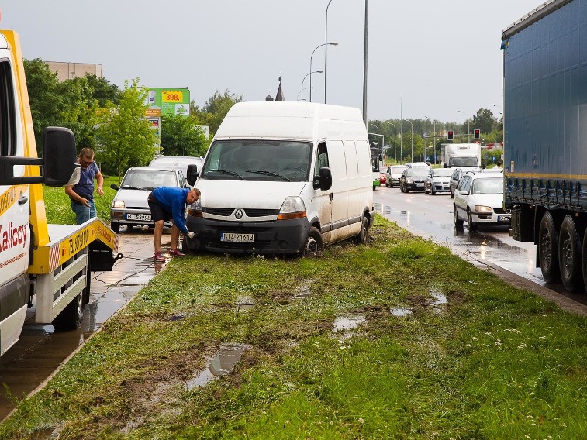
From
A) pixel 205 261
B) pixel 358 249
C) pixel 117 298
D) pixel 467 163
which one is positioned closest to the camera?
pixel 117 298

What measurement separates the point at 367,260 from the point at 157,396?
9.04 meters

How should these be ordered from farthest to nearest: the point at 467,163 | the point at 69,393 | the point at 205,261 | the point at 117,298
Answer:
1. the point at 467,163
2. the point at 205,261
3. the point at 117,298
4. the point at 69,393

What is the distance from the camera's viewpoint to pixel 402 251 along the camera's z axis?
16.7 metres

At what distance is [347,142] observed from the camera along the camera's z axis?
18.5 metres

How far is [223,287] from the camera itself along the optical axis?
12222 mm

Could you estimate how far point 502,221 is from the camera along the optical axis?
24112 mm

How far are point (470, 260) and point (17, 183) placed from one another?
12.2 metres

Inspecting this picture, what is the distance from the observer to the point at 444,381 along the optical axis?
6.82m

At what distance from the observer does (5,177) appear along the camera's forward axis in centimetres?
583

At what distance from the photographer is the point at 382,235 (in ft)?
71.7

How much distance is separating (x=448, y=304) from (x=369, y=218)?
30.4 ft

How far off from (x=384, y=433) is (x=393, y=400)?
2.25 ft

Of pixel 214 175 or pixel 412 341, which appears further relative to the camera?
pixel 214 175

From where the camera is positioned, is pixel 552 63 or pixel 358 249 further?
pixel 358 249

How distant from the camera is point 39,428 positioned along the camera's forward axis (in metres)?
5.82

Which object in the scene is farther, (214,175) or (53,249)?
(214,175)

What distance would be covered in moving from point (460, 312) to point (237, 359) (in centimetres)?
328

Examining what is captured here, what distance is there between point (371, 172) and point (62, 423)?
14995 millimetres

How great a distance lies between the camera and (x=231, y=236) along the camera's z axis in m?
15.1

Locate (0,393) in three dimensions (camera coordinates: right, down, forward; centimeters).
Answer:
(-212, 125, 695)

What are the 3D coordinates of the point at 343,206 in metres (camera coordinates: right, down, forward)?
(0.92, -0.25, 17.72)

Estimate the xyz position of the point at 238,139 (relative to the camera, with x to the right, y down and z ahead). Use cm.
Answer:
(-95, -140, 1657)
